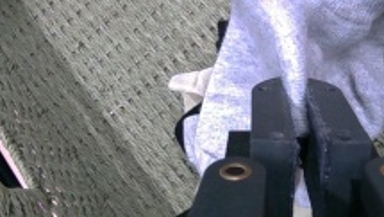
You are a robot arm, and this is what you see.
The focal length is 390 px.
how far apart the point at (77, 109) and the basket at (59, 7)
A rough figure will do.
around 10 cm
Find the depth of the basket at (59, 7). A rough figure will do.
around 37 cm
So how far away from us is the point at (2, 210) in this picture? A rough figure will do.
around 23 cm
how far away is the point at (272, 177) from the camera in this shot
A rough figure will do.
around 8 cm
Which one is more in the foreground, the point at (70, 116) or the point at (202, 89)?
the point at (202, 89)
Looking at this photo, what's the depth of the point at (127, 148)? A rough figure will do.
around 33 cm
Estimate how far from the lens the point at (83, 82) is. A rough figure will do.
around 35 cm
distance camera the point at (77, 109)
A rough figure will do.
around 35 cm
